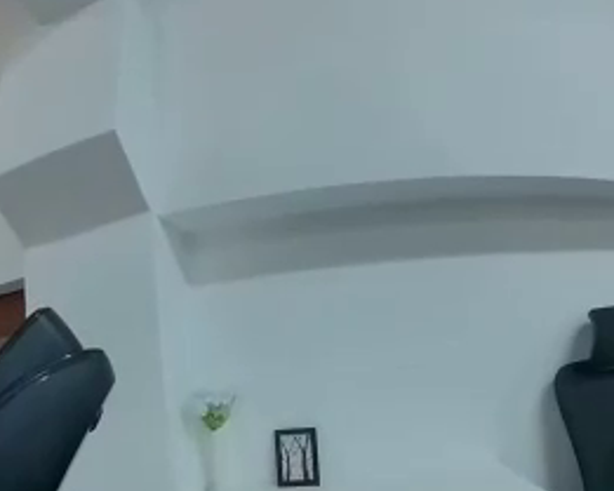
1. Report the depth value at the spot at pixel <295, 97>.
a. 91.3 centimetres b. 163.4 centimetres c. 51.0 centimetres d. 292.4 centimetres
a.
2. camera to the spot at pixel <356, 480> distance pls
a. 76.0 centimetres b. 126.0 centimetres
a.
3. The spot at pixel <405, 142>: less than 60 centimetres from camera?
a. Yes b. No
b.
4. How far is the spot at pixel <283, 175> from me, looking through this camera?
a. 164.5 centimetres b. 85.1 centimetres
b.
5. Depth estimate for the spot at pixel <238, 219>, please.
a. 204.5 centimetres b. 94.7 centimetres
b.
